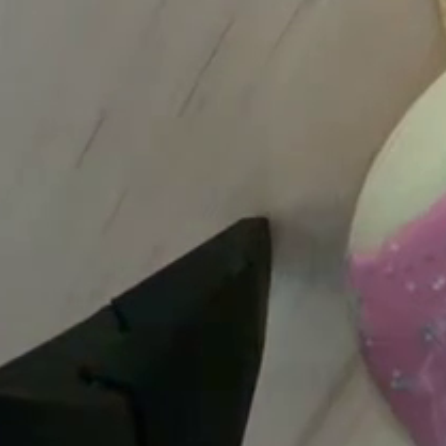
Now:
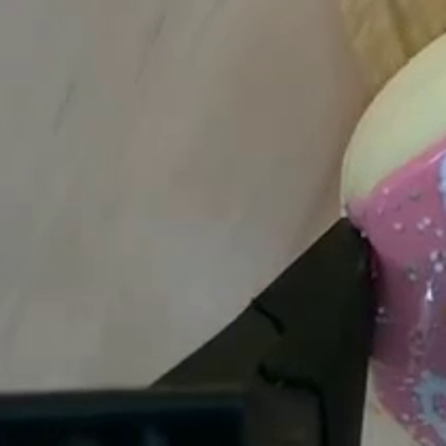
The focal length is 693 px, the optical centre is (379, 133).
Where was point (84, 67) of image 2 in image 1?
[117, 93]
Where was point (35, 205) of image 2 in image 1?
[47, 258]
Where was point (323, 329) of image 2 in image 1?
on the gripper
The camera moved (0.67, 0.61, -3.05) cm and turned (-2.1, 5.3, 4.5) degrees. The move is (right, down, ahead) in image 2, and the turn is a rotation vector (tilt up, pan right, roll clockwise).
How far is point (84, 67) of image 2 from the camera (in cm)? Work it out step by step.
Match in image 1: (117, 93)
Lens distortion: small
Without the rotation = (117, 93) rotated by (2.1, -5.3, -4.5) degrees = (37, 89)
Disparity in x = 37 - 84 = -47 px
Pixels from centre = 37 - 379 = -342 px
Depth = (focal length * move right - pixels from centre * move ahead) / disparity = (693 * 0.67 - (-342) * (-3.05)) / (-47) = (464.31 - 1043.1) / (-47) = -578.79 / (-47) = 12.3 cm
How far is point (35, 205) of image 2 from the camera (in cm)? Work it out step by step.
Match in image 1: (47, 258)
Lens distortion: small
Without the rotation = (47, 258) rotated by (2.1, -5.3, -4.5) degrees = (-22, 267)
Disparity in y = 267 - 205 = 62 px
Pixels from centre = 267 - 133 = 134 px
Depth = (focal length * move down - pixels from centre * move ahead) / disparity = (693 * 0.61 - 134 * (-3.05)) / 62 = (422.73 - (-408.7)) / 62 = 831.43 / 62 = 13.4 cm
